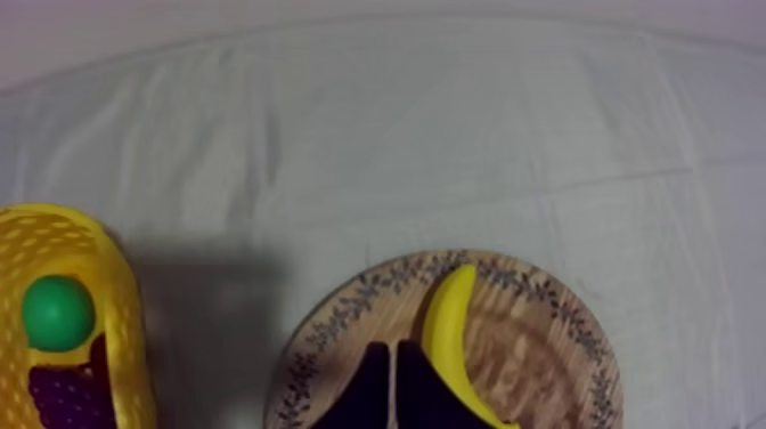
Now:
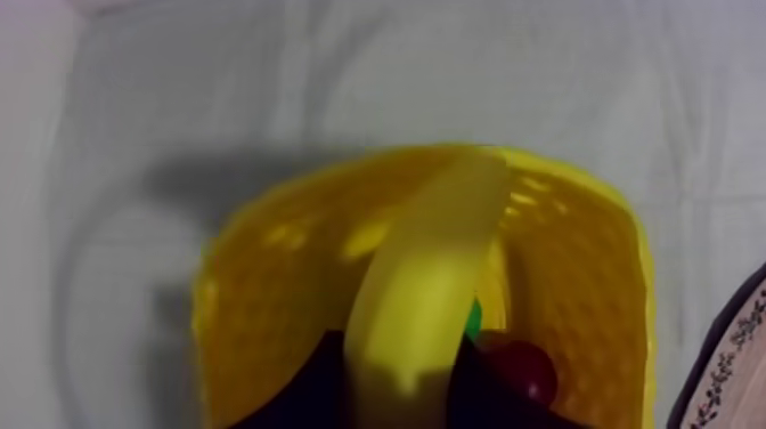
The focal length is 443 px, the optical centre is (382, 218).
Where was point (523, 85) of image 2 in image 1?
[153, 176]
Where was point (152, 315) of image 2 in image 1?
out of view
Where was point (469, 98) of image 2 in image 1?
[118, 190]
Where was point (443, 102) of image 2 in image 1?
[103, 194]
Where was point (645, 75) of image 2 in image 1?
[250, 153]
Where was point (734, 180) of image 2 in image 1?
[331, 226]
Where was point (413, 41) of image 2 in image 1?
[93, 153]
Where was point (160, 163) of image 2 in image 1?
out of view
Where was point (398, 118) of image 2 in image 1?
[78, 207]
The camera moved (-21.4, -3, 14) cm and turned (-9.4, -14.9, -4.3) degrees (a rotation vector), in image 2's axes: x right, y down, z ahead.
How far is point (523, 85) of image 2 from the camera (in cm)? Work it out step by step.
In image 1: (153, 176)
Lens distortion: too large to triangulate
Depth ≈ 29.0 cm
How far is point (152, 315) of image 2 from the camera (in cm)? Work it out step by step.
In image 1: out of view, so can't triangulate
Depth ≈ 29.8 cm
